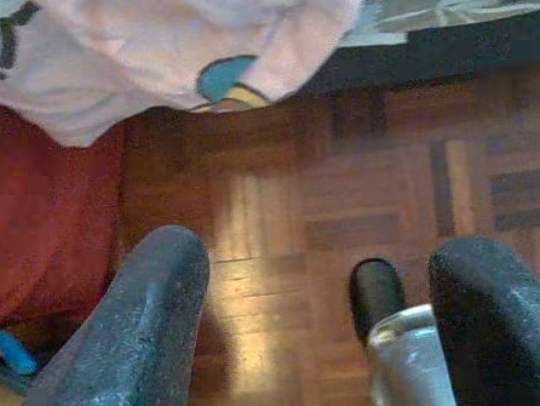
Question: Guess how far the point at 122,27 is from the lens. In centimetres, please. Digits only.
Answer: 33.3

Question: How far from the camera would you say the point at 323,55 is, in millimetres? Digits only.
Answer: 366

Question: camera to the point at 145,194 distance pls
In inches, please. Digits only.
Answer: 27.9

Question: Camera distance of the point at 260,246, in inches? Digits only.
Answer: 27.1

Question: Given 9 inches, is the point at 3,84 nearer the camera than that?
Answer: no

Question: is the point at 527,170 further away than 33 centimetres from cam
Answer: yes

